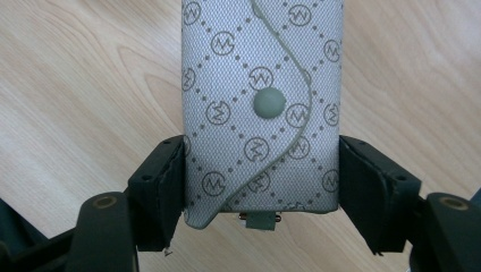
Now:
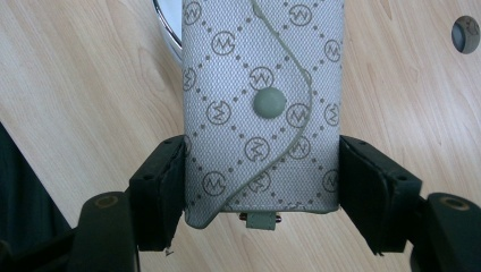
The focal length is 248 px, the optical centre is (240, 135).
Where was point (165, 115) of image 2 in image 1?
[74, 26]
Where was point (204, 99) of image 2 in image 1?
moved
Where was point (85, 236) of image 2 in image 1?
on the gripper
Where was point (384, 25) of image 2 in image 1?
out of view
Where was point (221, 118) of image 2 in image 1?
moved
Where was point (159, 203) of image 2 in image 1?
on the gripper
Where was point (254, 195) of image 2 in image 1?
moved
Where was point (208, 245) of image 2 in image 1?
hidden
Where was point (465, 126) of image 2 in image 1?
out of view
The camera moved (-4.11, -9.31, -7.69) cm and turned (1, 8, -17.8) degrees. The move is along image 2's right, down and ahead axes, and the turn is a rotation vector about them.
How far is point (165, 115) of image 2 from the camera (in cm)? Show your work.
Match in image 1: (74, 26)
Lens distortion: small
Corrected for the turn = (74, 26) rotated by (-1, -8, 17.8) degrees = (68, -35)
Parallax in y = -35 - 115 = -150 px
Pixels from centre = -35 - 135 = -170 px
Depth = (focal length * move down - pixels from centre * move ahead) / parallax = (248 * (-9.31) - (-170) * (-7.69)) / (-150) = (-2308.88 - 1307.3) / (-150) = -3616.18 / (-150) = 24.1 cm
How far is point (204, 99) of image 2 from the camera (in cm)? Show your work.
Match in image 1: it moved, so can't triangulate
Depth: about 8.5 cm
